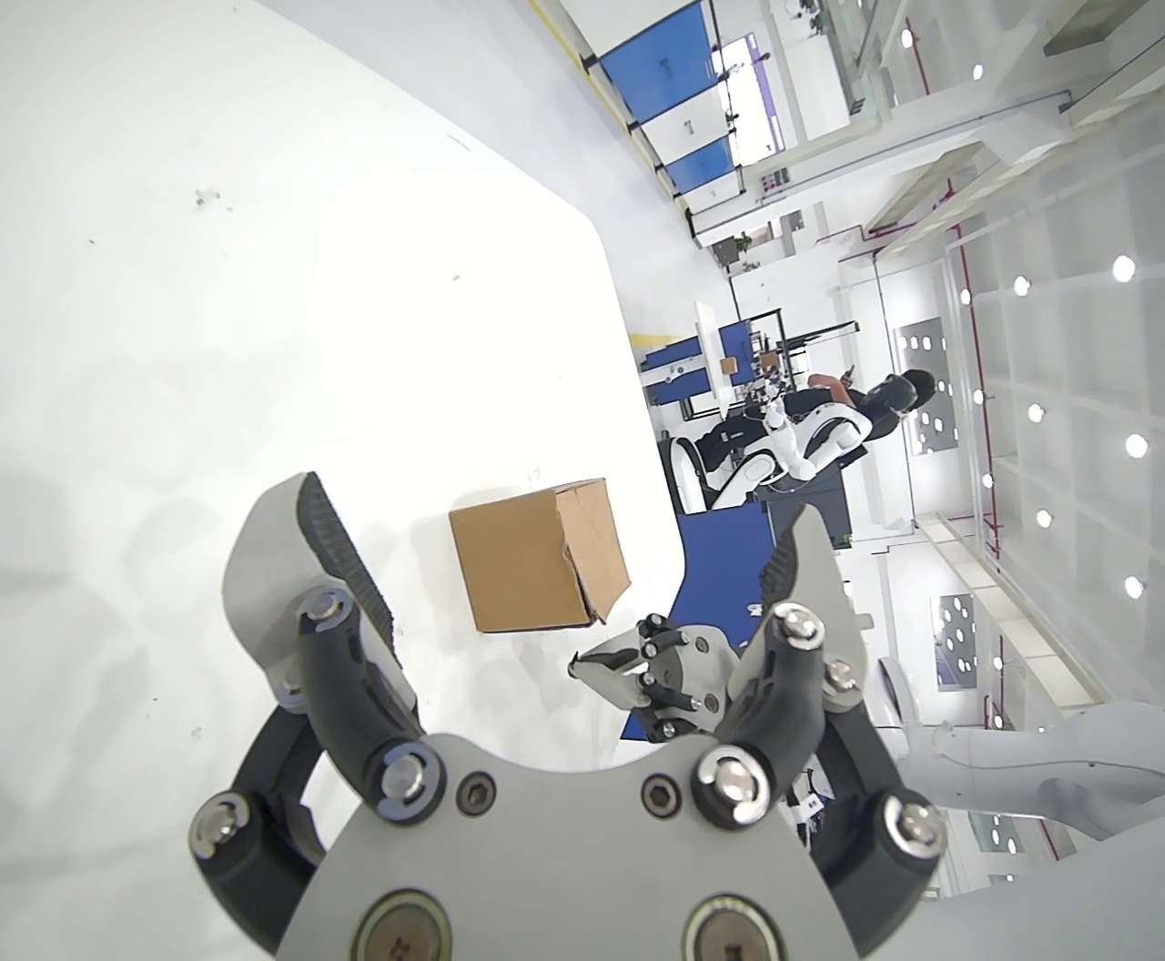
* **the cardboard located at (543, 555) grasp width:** 0.105 m
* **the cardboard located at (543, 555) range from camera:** 0.257 m
